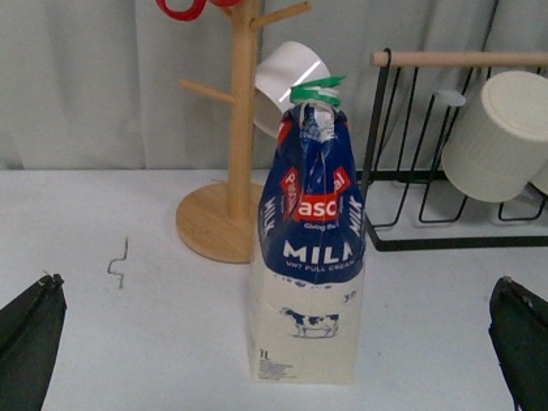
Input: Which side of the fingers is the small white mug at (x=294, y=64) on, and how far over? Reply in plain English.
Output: I need to move sideways to line up with the small white mug at (x=294, y=64), and the move is 5.8 cm right.
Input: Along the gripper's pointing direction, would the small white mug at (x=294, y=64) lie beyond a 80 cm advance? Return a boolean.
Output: False
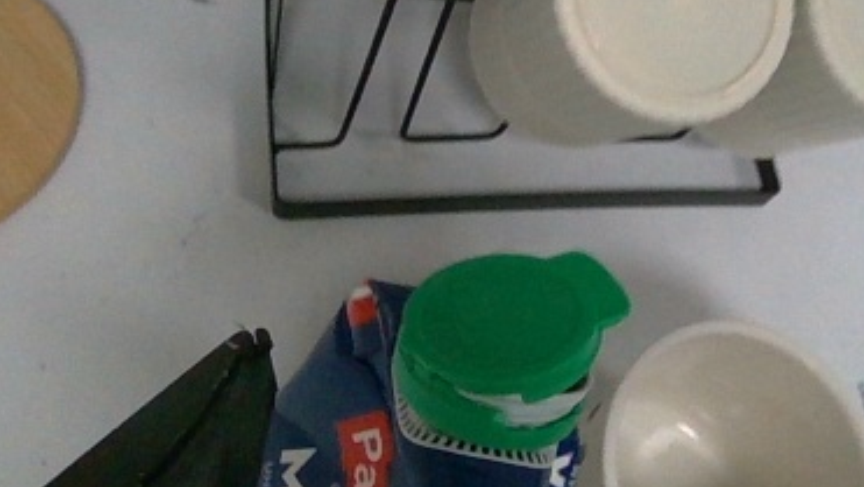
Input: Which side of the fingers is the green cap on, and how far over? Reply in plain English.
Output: I need to move sideways to line up with the green cap, and the move is 1.6 cm left.
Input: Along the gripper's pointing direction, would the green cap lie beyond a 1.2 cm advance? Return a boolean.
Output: True
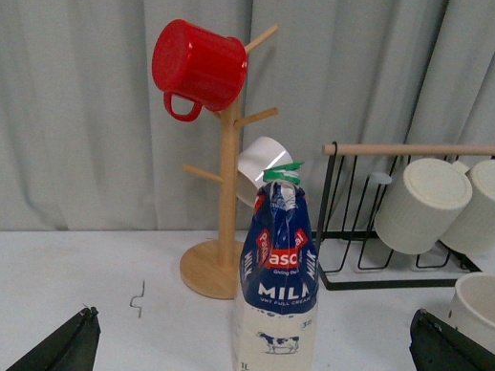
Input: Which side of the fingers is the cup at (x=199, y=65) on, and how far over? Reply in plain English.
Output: I need to move sideways to line up with the cup at (x=199, y=65), and the move is 2.1 cm left.
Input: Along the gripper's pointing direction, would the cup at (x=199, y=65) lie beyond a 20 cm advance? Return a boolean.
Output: True
